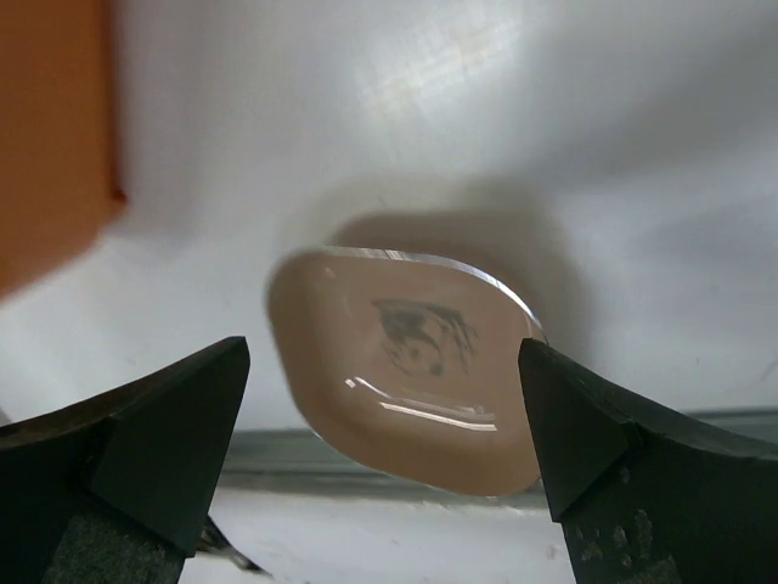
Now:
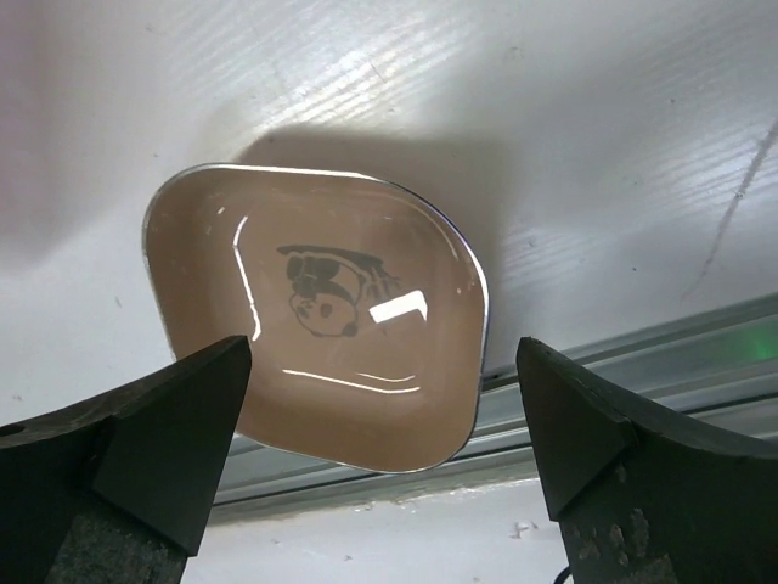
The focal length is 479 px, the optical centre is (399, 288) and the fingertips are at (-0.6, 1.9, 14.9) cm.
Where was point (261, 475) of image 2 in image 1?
[328, 460]
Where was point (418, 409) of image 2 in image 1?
[489, 442]
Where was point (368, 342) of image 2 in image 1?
[452, 381]
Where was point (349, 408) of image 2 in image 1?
[428, 433]
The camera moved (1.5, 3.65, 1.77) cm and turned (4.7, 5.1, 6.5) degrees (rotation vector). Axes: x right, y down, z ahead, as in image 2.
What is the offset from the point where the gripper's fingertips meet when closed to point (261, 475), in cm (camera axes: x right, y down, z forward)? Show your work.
Match in image 1: (328, 460)
Lens distortion: small
Without the rotation = (328, 460) rotated by (-4.7, -5.1, -6.5) degrees = (304, 519)
Parallax in y = 519 - 475 = 44 px
Pixels from centre = 519 - 288 = 231 px
Depth = (focal length * move down - pixels from centre * move ahead) / parallax = (479 * 3.65 - 231 * 1.77) / 44 = (1748.35 - 408.87) / 44 = 1339.48 / 44 = 30.4 cm
Right of the camera = (x - centre x) * depth / focal length = (261 - 399) * 30.4 / 479 = -8.8 cm
Down from the camera = (y - centre y) * depth / focal length = (475 - 288) * 30.4 / 479 = 11.9 cm
Offset = (right, down, depth) - fingertips = (-8.8, 11.9, 30.4) - (-0.6, 1.9, 14.9) = (-8.2, 10.0, 15.5) cm
If I closed now, would that point be between the fingertips? no
